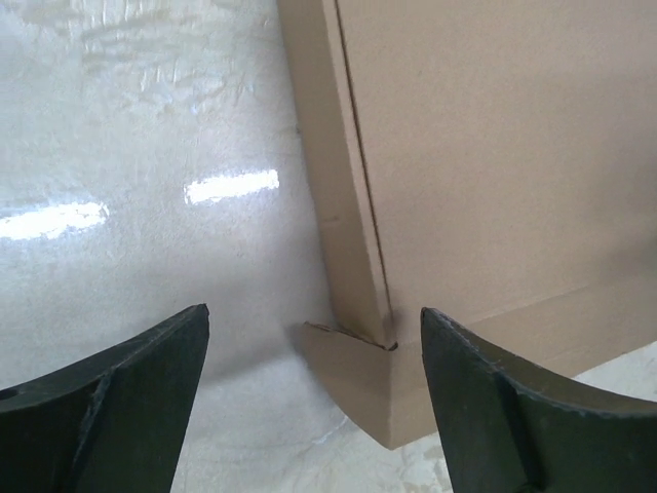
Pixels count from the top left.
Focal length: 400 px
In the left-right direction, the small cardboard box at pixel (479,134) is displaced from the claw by 71 millimeters to the right.
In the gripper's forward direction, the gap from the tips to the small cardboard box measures 70 millimeters.
